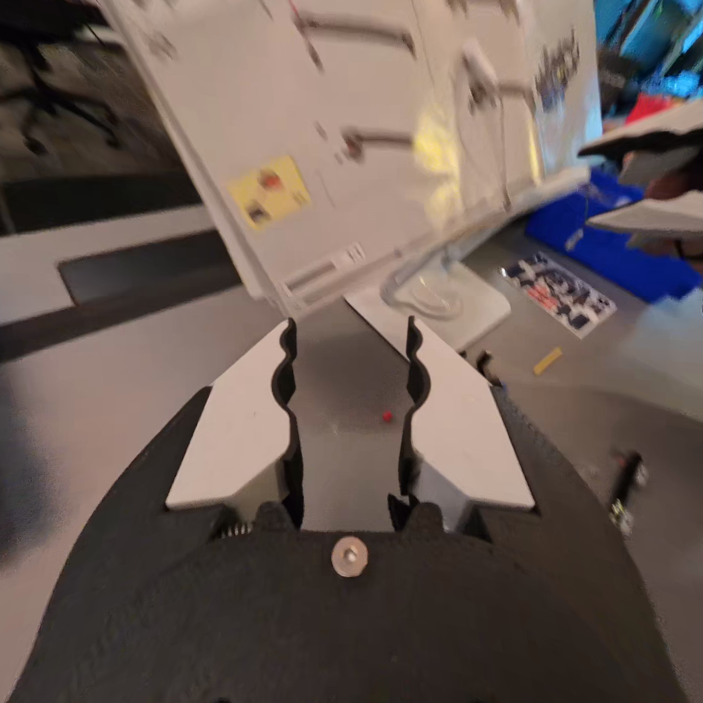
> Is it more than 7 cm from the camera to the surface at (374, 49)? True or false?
True.
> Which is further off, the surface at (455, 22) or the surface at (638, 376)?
The surface at (638, 376).
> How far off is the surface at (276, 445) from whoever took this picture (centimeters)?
7 cm.
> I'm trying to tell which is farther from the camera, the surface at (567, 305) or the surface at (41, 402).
The surface at (567, 305).
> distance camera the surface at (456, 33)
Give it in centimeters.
18 cm.
